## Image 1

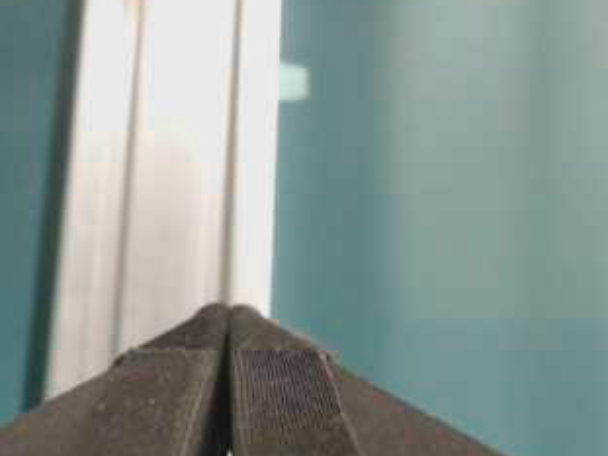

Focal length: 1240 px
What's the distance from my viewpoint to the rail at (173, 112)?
39.0 centimeters

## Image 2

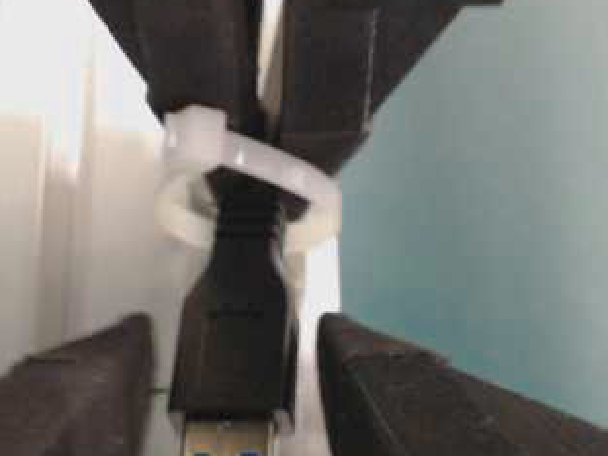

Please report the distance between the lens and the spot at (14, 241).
20.0 centimeters

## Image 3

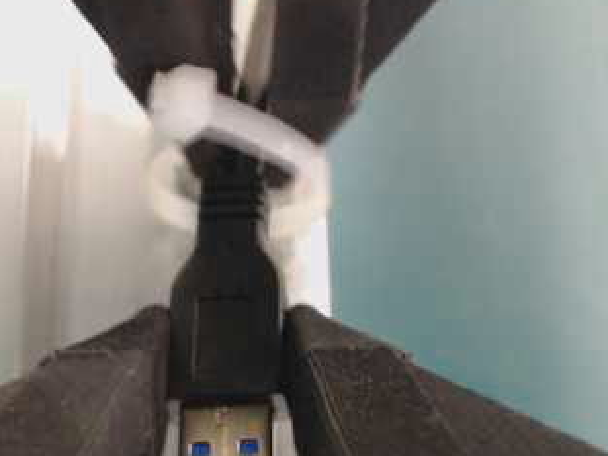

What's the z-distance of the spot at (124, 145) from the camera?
21.2 centimeters

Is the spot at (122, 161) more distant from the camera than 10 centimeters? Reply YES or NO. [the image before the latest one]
YES

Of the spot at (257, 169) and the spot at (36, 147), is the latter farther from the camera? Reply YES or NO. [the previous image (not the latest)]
YES

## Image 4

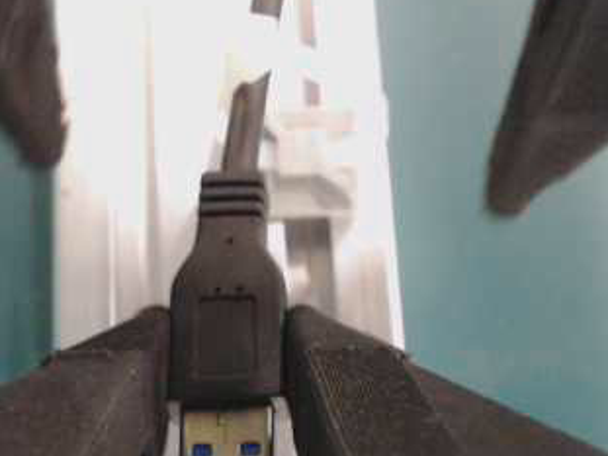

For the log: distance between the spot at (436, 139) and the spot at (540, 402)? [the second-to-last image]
5.1 centimeters

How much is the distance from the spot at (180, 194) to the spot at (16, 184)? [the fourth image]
3.8 centimeters

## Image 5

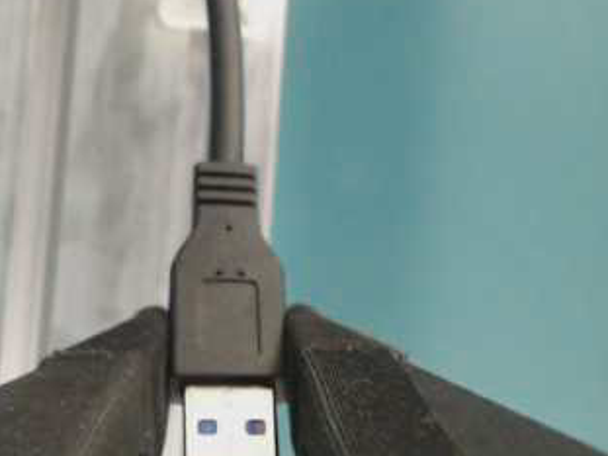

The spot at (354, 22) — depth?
27.7 centimeters

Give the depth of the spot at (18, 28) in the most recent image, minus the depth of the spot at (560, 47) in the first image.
-17.4 centimeters

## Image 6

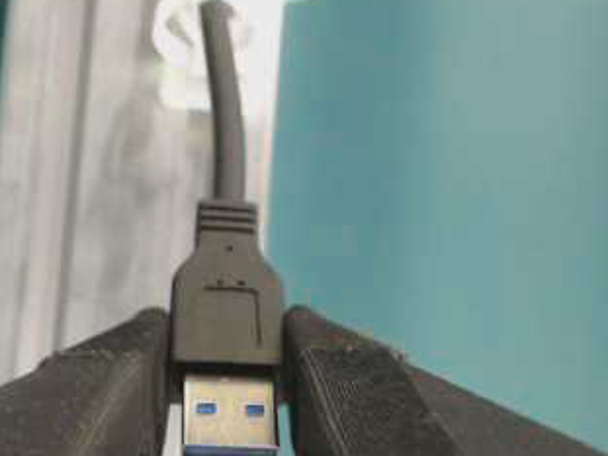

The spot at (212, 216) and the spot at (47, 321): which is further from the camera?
the spot at (47, 321)

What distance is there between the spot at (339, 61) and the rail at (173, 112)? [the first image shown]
5.9 centimeters

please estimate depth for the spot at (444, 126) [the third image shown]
22.8 centimeters

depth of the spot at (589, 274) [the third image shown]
21.8 centimeters

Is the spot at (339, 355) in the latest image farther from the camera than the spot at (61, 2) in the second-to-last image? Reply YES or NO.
NO

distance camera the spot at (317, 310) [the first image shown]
37.6 centimeters

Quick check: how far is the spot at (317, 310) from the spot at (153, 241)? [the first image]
5.4 centimeters

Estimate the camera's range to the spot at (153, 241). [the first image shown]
37.3 centimeters

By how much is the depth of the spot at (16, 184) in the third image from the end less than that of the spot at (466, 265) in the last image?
5.2 centimeters

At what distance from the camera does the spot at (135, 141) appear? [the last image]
27.4 centimeters

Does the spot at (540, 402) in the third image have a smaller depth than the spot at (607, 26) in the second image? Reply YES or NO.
YES

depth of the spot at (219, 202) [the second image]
17.1 centimeters

